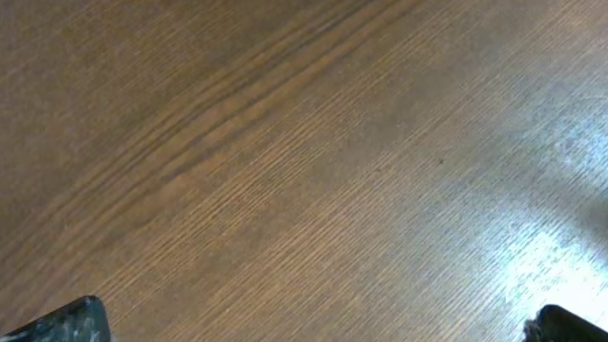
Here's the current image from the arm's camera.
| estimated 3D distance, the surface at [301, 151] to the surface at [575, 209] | 18.5 cm. |
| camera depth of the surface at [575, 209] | 28.1 cm. |
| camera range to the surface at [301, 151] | 26.1 cm. |
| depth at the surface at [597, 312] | 27.5 cm. |
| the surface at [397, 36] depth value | 27.8 cm. |
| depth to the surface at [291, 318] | 24.9 cm. |
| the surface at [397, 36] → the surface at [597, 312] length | 22.1 cm. |
